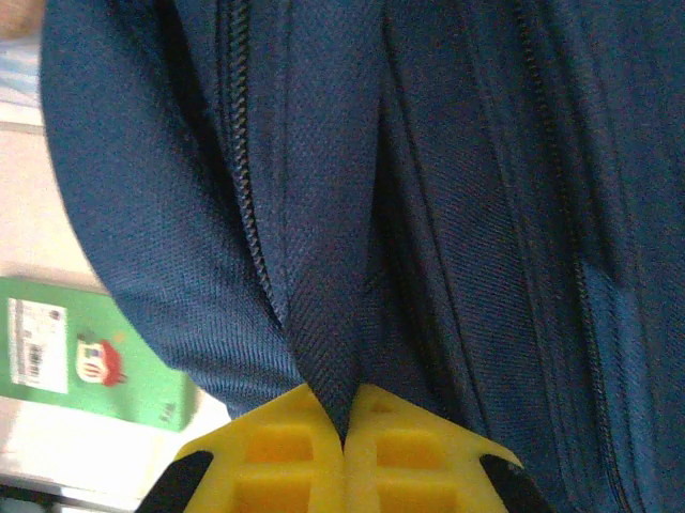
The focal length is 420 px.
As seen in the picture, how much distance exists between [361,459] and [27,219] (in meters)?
0.32

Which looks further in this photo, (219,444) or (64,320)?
(64,320)

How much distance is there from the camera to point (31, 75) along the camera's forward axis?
0.26 m

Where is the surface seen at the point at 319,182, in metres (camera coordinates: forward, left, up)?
(0.073, 0.003, 0.013)

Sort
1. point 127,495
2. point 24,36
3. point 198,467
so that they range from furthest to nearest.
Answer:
point 127,495
point 24,36
point 198,467

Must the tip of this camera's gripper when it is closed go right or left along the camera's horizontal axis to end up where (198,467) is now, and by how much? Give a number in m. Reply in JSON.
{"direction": "left", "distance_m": 0.022}

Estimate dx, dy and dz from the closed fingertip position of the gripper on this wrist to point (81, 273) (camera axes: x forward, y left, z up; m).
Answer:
(0.196, 0.181, 0.022)

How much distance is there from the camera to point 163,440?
0.31 metres

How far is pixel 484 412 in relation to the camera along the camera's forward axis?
4.24 inches

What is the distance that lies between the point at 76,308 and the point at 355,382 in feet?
0.87

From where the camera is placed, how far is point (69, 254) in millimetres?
288

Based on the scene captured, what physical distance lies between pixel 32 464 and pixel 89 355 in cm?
12.6

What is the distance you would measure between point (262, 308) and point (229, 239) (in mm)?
16

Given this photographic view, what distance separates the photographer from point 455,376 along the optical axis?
0.343 feet

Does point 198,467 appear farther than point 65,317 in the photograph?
No

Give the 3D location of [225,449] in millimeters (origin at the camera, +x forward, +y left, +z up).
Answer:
(65, 18, -30)

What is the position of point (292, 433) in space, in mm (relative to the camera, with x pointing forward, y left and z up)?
(72, 8, -31)

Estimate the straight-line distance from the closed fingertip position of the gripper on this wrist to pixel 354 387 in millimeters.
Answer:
14

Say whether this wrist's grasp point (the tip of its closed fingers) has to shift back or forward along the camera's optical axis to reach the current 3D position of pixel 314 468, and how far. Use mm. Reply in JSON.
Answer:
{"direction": "back", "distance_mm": 33}

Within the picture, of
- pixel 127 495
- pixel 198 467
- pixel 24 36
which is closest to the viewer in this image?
pixel 198 467

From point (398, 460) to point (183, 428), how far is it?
0.26 metres

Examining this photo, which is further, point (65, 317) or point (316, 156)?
point (65, 317)

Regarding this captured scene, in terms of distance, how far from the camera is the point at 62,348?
0.28 m

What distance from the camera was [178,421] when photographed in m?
0.28

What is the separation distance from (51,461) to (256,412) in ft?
1.15

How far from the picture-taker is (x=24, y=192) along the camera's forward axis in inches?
11.14

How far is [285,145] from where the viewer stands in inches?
2.85
